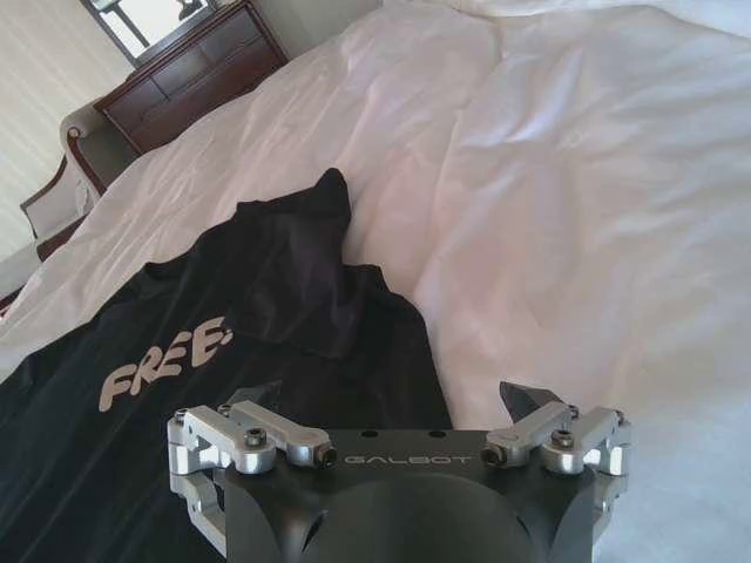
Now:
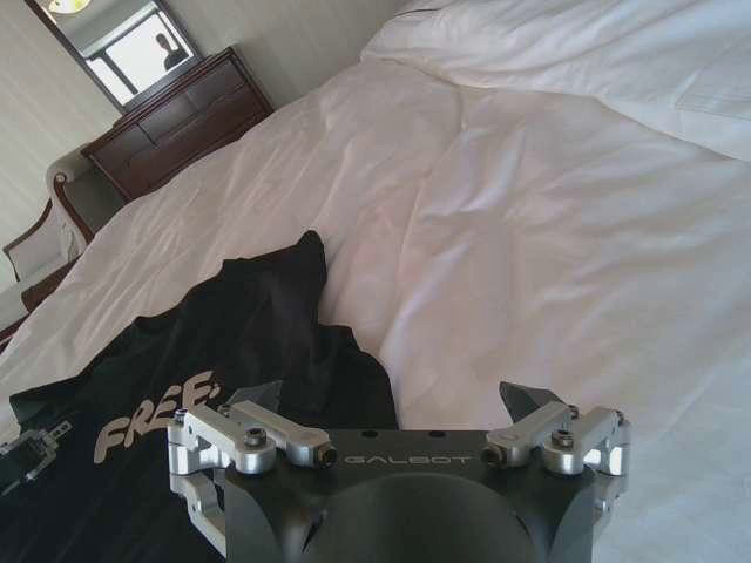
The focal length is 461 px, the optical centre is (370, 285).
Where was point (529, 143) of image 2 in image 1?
[588, 65]
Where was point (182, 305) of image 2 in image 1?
[193, 250]
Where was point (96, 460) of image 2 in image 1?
[102, 407]
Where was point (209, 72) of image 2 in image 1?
[223, 22]
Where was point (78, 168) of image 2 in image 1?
[91, 123]
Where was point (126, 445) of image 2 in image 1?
[132, 392]
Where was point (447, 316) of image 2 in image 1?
[494, 253]
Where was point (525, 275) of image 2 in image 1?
[589, 205]
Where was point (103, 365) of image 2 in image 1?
[111, 311]
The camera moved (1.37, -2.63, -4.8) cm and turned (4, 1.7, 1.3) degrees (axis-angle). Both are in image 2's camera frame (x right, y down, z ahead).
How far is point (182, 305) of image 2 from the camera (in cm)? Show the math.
Same point in image 1: (193, 250)
Lens distortion: small
With the camera's turn undone = (193, 250) rotated by (-4, -1.7, -1.3) degrees = (177, 286)
Parallax in y = 286 − 305 = -19 px
Pixels from centre = 286 − 285 = 1 px
Depth = (focal length × move down − pixels from centre × move ahead) ÷ parallax = (461 × (-2.63) − 1 × (-4.8)) ÷ (-19) = (-1212.43 − (-4.8)) ÷ (-19) = -1207.63 ÷ (-19) = 63.6 cm
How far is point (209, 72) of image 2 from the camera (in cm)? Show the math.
Same point in image 1: (223, 22)
Lens distortion: small
With the camera's turn undone = (223, 22) rotated by (-4, -1.7, -1.3) degrees = (208, 64)
Parallax in y = 64 − 72 = -8 px, too small to triangulate
Depth ≈ 280.6 cm
